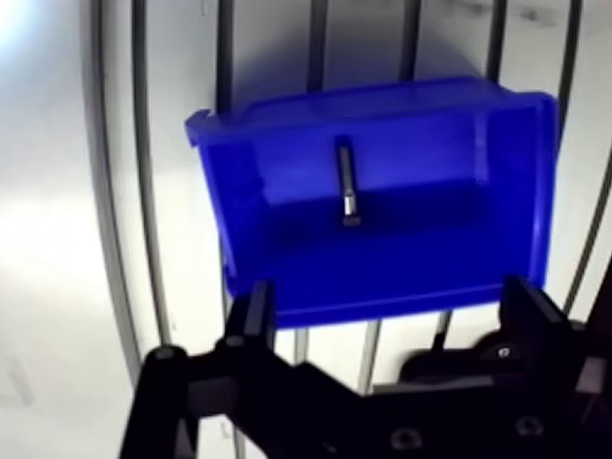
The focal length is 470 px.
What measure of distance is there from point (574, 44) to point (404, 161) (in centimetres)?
13.1

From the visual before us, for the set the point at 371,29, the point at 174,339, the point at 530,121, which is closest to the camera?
the point at 530,121

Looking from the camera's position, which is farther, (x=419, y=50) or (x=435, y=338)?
(x=435, y=338)

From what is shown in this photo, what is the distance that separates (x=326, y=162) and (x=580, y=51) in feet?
0.560

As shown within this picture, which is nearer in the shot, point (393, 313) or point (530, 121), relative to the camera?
point (530, 121)

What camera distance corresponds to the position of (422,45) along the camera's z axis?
23.5 cm

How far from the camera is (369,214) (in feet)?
0.900

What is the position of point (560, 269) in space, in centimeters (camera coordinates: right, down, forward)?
(18.0, 2.8, 29.6)

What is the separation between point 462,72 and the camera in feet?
0.790

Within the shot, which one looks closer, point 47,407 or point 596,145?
point 596,145

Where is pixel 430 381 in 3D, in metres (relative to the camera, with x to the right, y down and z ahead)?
(0.090, 0.110, 0.320)

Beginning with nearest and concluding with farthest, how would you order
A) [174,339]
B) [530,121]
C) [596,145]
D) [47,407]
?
[530,121], [596,145], [174,339], [47,407]

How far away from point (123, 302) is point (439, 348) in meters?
0.231

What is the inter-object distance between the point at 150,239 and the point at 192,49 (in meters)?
0.126

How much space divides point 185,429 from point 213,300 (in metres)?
0.218

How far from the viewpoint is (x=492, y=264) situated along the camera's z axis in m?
0.239

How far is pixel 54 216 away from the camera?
0.270 meters

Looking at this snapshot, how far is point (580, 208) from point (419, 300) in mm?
144

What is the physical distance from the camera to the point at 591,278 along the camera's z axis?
0.301 metres

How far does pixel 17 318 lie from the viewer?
30.9 centimetres

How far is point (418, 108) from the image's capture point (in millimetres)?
185

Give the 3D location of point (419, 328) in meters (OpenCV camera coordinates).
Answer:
(0.080, 0.070, 0.320)

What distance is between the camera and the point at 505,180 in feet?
0.776
